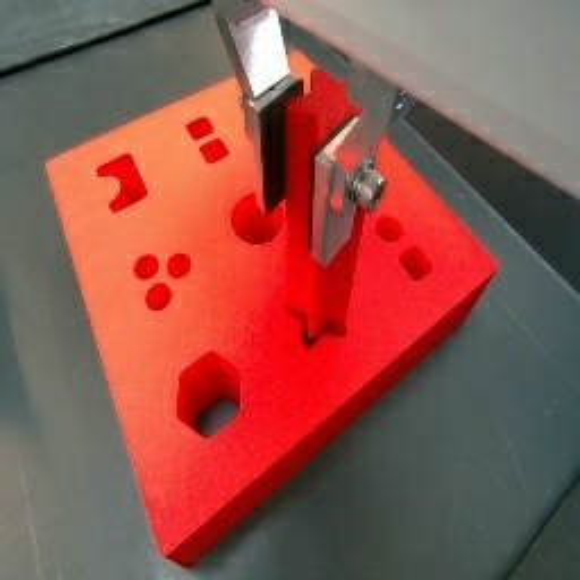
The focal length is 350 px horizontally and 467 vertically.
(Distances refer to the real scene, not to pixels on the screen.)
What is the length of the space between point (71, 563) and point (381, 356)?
7.46 inches

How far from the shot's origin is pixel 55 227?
0.29m

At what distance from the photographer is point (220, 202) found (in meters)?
0.24

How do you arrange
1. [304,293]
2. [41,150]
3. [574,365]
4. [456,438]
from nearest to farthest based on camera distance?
[304,293] < [456,438] < [574,365] < [41,150]

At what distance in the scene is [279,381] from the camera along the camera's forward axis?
0.19 meters

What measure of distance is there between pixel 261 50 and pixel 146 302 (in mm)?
131

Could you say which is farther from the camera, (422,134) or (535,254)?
(422,134)

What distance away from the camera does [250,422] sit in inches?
6.97

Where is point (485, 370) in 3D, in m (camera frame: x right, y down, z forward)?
(0.142, 0.042, 0.246)

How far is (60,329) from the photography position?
9.95 inches

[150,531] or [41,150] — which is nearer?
[150,531]

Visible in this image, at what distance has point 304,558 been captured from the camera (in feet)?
0.64

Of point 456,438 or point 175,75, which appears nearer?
point 456,438

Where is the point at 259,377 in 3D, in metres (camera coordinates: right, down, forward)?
(-0.013, 0.035, 0.188)

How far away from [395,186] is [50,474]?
263 mm

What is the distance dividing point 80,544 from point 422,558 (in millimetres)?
191

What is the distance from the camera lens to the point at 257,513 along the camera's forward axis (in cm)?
20.3

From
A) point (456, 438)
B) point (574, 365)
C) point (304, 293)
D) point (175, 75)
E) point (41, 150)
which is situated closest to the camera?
point (304, 293)

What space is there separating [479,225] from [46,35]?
0.48 meters

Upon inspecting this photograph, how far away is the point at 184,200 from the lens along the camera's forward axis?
0.794 feet

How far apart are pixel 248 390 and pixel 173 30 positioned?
0.40 metres

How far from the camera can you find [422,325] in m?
0.20

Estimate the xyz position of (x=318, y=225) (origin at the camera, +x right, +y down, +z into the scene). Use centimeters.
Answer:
(1.3, -1.8, 13.5)
